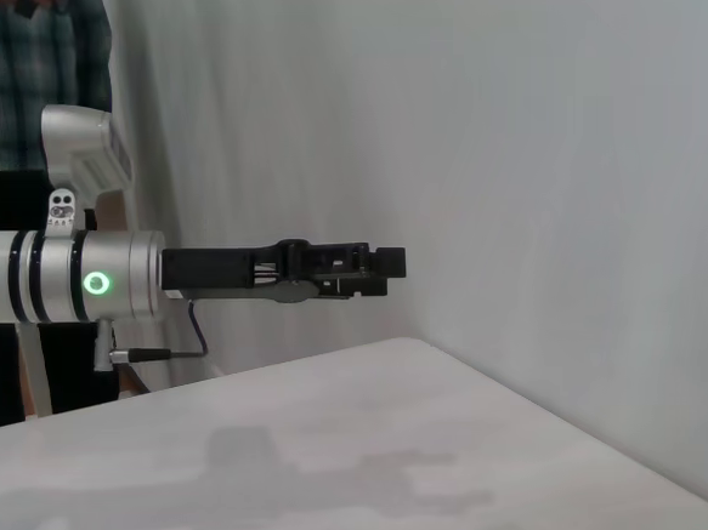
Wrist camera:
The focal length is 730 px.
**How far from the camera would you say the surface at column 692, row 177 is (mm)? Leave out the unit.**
538

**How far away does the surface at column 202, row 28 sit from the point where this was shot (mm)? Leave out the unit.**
1379

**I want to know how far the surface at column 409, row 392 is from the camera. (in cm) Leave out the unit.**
75.5

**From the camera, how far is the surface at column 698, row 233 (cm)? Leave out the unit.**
54.1

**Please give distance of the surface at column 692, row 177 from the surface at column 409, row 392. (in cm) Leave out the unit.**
34.8

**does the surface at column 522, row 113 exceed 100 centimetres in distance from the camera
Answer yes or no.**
no

